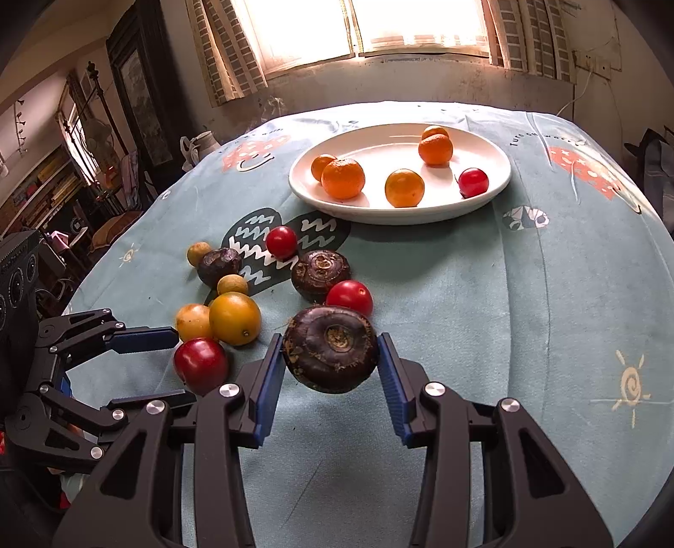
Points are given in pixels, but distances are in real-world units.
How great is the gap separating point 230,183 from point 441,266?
34.9 cm

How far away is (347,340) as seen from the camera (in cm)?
10.9

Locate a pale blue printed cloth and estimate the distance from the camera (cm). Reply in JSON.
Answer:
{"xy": [485, 316], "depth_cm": 14.1}

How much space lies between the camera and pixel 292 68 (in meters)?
0.915

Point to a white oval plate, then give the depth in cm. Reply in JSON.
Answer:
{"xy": [498, 184], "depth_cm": 19.3}

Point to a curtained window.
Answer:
(379,27)

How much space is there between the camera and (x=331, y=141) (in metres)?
0.348

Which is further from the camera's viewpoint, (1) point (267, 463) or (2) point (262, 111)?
(2) point (262, 111)

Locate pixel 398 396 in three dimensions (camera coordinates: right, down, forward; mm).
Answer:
(20, 40, 77)

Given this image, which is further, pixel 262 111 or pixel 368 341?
pixel 262 111

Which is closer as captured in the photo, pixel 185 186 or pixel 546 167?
pixel 546 167

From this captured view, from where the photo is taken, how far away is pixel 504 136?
0.960 ft

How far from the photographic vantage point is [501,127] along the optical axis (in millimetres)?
313

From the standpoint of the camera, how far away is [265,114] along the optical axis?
104.4cm

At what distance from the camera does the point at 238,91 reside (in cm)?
93.8

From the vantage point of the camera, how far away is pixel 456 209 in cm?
18.3

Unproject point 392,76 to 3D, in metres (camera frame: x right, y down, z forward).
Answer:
(0.234, -0.814, 0.831)

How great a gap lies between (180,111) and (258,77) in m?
0.659

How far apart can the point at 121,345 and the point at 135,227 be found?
0.366 meters
